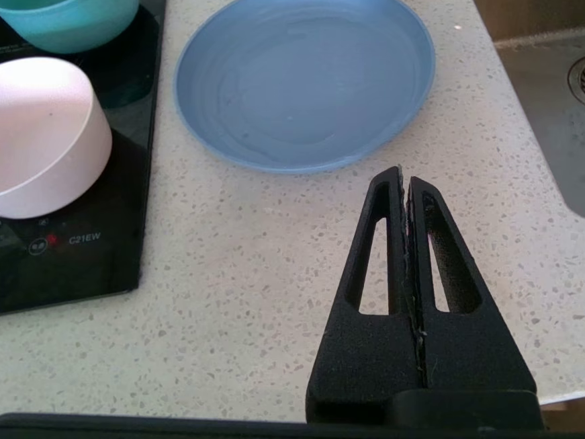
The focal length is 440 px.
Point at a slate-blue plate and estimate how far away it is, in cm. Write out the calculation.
Pixel: (303, 72)
Edge pixels: (174, 95), (434, 57)
Size in pixels = sqrt((434 - 174)^2 + (95 - 57)^2) = 263 px
Real size: about 19.7 cm
Depth = focal length * real size / size in pixels = 440 * 19.7 / 263 = 33.0 cm
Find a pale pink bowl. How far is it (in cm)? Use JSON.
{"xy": [11, 136], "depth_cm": 32.8}
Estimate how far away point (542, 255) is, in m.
0.28
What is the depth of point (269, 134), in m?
0.33
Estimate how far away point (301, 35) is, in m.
0.38
